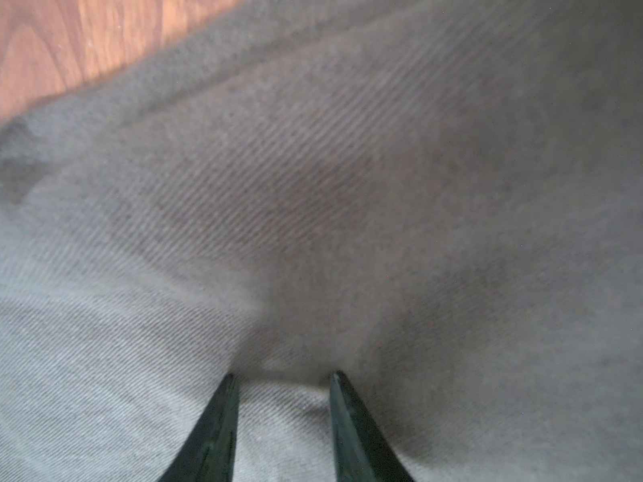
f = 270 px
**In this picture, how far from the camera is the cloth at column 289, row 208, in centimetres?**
Around 7.6 cm.

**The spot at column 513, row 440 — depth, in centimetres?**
Around 9.7 cm.

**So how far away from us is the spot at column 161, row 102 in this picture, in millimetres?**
Around 70 mm.

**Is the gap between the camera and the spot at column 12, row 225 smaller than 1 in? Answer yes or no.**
No.

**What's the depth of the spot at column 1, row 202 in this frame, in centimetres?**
Around 7.2 cm.

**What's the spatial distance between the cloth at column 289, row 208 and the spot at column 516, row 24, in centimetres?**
Around 6.7 cm.

